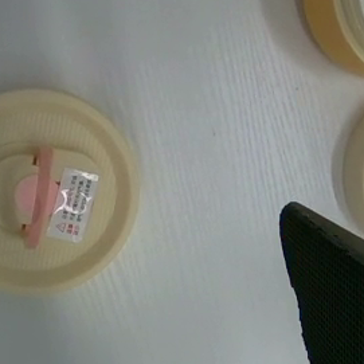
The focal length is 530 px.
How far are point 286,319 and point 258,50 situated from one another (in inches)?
6.85

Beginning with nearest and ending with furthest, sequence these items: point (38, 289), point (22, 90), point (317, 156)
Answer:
point (22, 90), point (38, 289), point (317, 156)

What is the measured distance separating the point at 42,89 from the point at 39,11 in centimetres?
4.2

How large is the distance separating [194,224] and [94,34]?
0.418 ft

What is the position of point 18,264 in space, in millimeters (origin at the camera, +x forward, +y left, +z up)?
(286, 91, -45)

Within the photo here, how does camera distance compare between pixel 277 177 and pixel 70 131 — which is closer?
pixel 70 131

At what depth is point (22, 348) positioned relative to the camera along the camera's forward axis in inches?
12.11

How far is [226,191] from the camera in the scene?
0.33m

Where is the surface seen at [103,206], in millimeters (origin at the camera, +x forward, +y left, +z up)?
(292, 44, -13)

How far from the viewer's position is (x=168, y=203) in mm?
316

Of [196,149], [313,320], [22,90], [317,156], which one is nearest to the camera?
[313,320]

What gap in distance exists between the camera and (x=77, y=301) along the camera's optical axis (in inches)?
12.27

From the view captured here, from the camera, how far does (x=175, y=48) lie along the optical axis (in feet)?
0.97

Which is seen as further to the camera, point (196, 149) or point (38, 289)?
point (196, 149)

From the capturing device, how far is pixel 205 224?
1.069 feet

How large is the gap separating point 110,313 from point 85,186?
8.7 centimetres

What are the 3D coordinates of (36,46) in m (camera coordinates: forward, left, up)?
(0.274, 0.079, 0.074)

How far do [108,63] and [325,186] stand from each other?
15.8cm

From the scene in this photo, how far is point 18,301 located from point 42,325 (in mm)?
21

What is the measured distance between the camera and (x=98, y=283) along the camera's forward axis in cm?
31.3

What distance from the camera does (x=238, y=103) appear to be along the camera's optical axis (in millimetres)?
316

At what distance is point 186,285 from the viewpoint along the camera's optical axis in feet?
1.08

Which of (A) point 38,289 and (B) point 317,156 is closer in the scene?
(A) point 38,289
